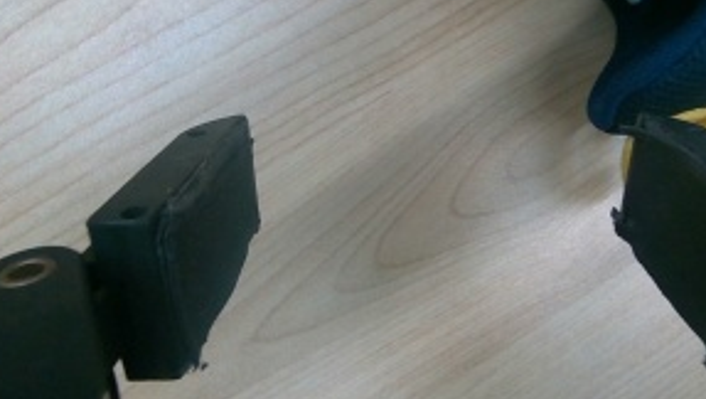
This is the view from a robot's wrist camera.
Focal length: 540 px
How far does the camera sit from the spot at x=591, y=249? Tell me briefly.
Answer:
Looks like 6.7 inches.
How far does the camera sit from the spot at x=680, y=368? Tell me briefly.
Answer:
Looks like 6.7 inches.
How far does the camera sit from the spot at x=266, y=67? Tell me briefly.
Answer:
Looks like 6.9 inches.
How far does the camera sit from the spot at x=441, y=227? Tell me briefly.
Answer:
Looks like 6.8 inches.
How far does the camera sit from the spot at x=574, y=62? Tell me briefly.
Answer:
Looks like 6.6 inches.
